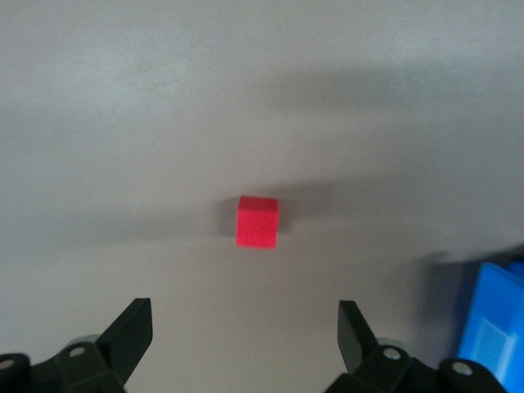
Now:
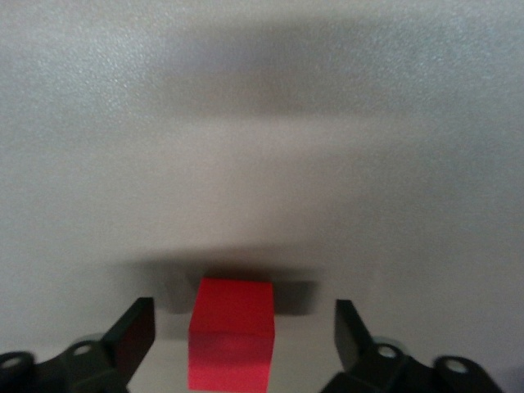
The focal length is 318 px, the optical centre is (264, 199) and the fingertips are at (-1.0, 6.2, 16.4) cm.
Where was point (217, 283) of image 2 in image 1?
[250, 200]
